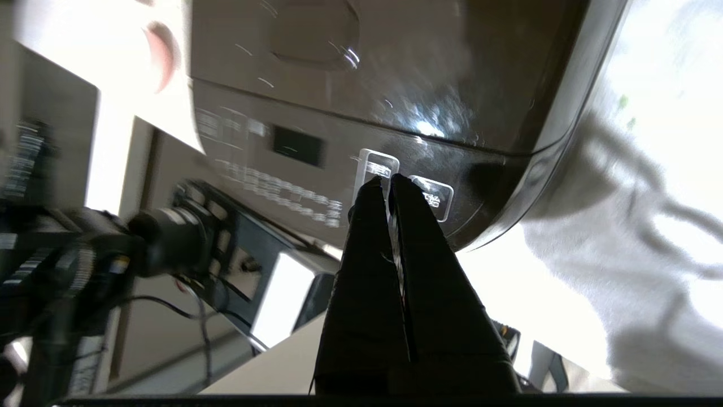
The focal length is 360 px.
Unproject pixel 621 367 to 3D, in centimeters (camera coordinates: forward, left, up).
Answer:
(29.2, -20.6, -12.7)

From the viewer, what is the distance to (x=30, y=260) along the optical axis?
34.2 centimetres

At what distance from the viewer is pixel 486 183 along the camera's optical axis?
162 mm

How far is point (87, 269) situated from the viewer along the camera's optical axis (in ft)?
1.230

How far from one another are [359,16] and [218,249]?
40.6cm

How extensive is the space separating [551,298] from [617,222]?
81 millimetres

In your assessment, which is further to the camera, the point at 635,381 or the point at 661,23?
the point at 635,381

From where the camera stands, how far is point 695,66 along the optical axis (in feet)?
0.834

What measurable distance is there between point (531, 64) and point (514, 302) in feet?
0.800

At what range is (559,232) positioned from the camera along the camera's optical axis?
0.306 metres

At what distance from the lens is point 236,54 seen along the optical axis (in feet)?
0.765

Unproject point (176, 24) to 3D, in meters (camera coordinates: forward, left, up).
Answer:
(0.478, 0.246, 0.243)

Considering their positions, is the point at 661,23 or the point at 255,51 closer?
the point at 255,51

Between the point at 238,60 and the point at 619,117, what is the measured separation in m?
0.280

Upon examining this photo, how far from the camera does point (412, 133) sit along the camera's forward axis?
0.574 ft

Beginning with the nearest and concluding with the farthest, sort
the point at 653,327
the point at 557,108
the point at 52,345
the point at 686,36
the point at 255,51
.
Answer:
the point at 557,108
the point at 255,51
the point at 686,36
the point at 653,327
the point at 52,345

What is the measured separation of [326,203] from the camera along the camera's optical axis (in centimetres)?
21.3

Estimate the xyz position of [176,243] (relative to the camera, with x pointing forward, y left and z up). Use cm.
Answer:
(46.1, 23.6, -4.4)

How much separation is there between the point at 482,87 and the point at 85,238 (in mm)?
406

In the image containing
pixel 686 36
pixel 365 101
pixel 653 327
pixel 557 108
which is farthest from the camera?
pixel 653 327

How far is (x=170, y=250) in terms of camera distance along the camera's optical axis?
0.454 m

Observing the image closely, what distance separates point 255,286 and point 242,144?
278 millimetres

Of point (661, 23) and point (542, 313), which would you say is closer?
point (661, 23)
